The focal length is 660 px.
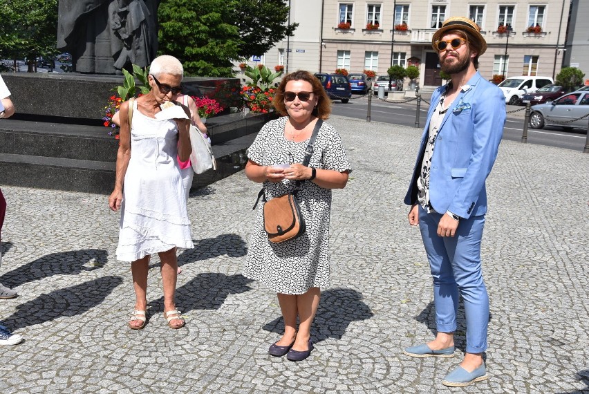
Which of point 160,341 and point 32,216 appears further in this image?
point 32,216

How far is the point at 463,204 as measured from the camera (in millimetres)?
3410

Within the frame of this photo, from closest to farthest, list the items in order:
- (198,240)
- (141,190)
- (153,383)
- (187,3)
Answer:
(153,383), (141,190), (198,240), (187,3)

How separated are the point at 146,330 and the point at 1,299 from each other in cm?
122

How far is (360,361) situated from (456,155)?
4.41 ft

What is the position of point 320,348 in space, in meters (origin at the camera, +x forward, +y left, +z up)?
(4.05, -0.16, -0.94)

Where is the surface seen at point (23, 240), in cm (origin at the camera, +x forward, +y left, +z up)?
(610, 252, -41)

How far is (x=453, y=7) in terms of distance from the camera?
53812mm

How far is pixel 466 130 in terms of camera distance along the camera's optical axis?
3434mm

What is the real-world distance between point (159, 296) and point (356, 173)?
637 cm

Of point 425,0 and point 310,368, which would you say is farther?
point 425,0

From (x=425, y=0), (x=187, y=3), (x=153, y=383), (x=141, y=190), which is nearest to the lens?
(x=153, y=383)

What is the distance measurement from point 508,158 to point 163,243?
10.7 meters

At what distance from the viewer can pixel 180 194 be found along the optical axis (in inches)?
167

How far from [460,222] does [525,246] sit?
347 centimetres

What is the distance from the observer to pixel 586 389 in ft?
11.8

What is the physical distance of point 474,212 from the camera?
139 inches

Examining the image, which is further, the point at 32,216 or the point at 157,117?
the point at 32,216

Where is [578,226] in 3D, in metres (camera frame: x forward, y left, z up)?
(7.63, -3.30, -0.34)

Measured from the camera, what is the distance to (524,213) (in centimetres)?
823

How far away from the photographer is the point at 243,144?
10.9 meters

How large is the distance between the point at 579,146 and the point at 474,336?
15331 millimetres

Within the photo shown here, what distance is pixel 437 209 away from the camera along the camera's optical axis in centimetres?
353
